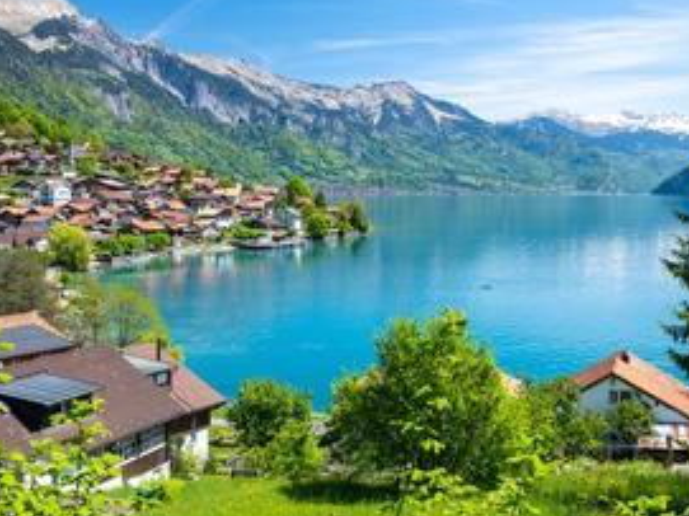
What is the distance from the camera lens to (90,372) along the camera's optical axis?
47319mm

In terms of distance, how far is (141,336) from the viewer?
76115 mm

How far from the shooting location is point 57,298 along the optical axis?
8354 centimetres

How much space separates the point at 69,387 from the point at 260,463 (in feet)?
33.9

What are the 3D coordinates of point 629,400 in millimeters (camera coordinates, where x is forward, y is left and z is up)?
(56822, -20006, -9850)

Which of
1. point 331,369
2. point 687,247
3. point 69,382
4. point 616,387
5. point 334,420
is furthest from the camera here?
point 331,369

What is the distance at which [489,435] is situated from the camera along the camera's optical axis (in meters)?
26.4

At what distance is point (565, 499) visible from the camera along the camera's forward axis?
21511 millimetres

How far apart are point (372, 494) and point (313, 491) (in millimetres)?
2006

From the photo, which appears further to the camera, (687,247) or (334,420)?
(334,420)

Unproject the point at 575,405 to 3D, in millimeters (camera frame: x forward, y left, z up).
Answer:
(52139, -14857, -9282)

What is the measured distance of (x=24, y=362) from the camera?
48397 millimetres

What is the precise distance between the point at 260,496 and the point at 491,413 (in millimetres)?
7680

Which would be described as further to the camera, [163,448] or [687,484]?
[163,448]

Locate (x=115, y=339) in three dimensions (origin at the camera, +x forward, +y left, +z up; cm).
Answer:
(7576, 1986, -690)

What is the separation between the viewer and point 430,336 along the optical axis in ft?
87.2

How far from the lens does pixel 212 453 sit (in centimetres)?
5191

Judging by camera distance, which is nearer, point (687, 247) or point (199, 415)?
point (687, 247)

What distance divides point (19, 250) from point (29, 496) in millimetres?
83788

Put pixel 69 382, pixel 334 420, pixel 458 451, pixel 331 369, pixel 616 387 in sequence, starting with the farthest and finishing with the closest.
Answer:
pixel 331 369, pixel 616 387, pixel 69 382, pixel 334 420, pixel 458 451

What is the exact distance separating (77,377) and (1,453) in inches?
1686

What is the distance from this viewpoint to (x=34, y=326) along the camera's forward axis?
5683cm

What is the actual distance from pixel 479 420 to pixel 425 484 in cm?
2008
